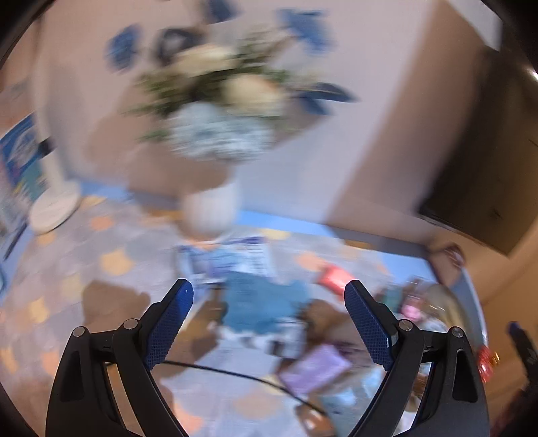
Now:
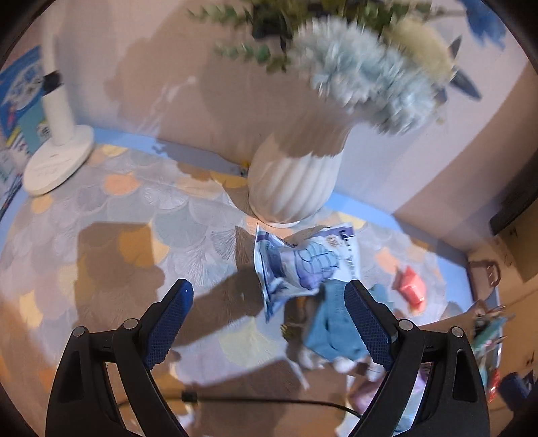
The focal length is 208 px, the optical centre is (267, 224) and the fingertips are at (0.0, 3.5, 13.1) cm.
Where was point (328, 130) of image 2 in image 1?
[213, 171]
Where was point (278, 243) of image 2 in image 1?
[198, 252]
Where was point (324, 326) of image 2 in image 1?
[234, 309]
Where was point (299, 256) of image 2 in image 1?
[208, 258]
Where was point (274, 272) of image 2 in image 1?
[195, 272]
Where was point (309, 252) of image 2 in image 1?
[214, 256]
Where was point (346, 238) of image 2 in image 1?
[255, 244]
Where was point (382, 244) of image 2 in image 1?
[307, 248]
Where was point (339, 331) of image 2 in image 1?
[247, 312]
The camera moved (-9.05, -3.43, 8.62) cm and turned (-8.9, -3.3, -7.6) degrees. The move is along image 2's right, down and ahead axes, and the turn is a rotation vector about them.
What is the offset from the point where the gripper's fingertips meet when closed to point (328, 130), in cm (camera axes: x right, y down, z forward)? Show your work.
Match in image 1: (213, 171)
Lens distortion: too large to triangulate
Estimated depth ≈ 14.7 cm
Right of the camera ≈ 4.8 cm
Down from the camera ≈ -7.4 cm
Offset = (right, down, depth) - fingertips = (4.8, -7.4, 14.7) - (0.0, 3.5, 13.1) = (4.8, -10.9, 1.6) cm
Between the fingers? no
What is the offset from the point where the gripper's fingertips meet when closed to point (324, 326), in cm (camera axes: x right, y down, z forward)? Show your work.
Match in image 1: (234, 309)
Lens distortion: too large to triangulate
Estimated depth ≈ 16.1 cm
Right of the camera ≈ 5.0 cm
Down from the camera ≈ 8.9 cm
Offset = (right, down, depth) - fingertips = (5.0, 8.9, 16.1) - (0.0, 3.5, 13.1) = (5.0, 5.4, 3.0) cm
Between the fingers? no
